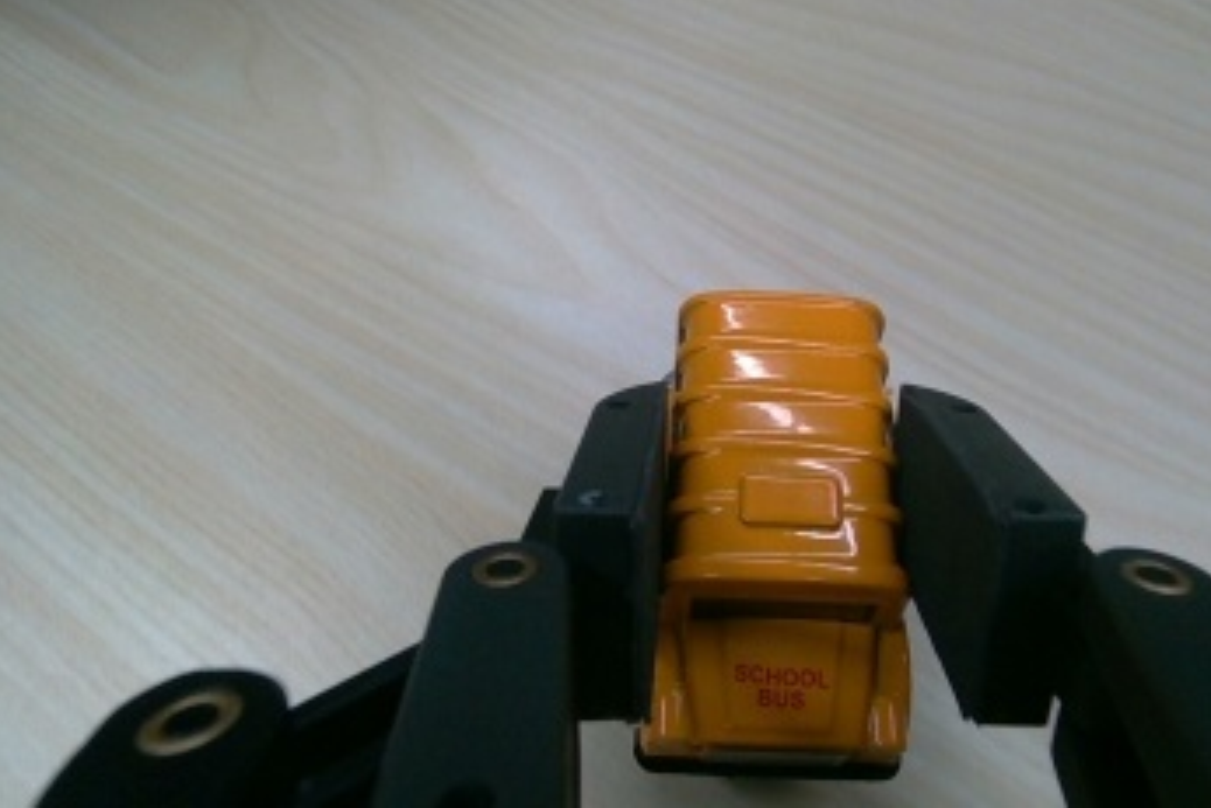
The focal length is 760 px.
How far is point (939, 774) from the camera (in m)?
0.126
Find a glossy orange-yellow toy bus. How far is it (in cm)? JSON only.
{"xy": [778, 547], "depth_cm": 8.4}
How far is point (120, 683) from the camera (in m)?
0.126
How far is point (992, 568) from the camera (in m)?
0.070
